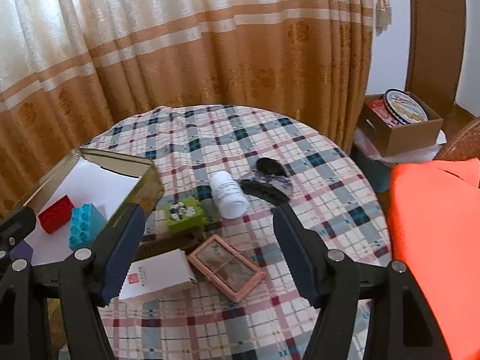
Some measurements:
The object referred to as the bottle at 231,202 is roughly six centimetres long.
The straight-line distance between the cardboard box at 163,274 and the green cube at 185,214 is seven centimetres.
Comparing the green cube at 185,214 and the cardboard box at 163,274, the smaller distance from the camera belongs to the cardboard box.
